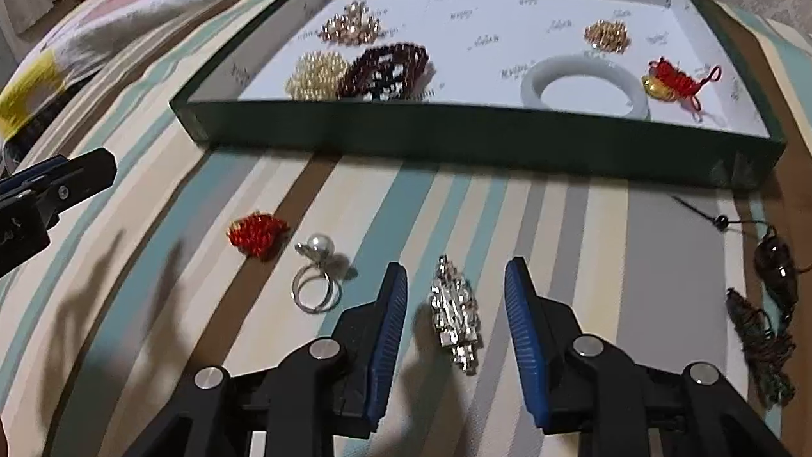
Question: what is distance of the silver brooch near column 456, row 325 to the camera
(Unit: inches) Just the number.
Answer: 5

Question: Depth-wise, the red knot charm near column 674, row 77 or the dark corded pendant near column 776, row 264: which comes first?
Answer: dark corded pendant

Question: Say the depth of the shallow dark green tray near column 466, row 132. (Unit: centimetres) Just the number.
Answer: 16

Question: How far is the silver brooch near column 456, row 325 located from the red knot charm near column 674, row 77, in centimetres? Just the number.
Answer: 18

